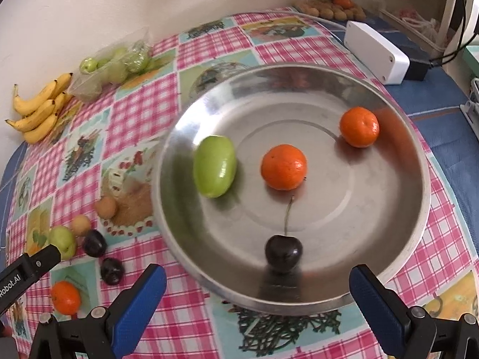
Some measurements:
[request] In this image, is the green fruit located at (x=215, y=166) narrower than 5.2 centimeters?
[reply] Yes.
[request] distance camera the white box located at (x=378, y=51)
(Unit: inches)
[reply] The camera is 7.6 inches from the white box located at (x=378, y=51).
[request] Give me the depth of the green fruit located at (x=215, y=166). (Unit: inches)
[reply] It's 6.5 inches away.
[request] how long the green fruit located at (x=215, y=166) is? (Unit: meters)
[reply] Somewhere around 0.053 meters.
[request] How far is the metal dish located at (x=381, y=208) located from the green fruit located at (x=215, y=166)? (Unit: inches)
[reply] About 5.6 inches.
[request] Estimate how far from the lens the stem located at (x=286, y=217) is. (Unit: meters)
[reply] It's about 0.175 meters away.
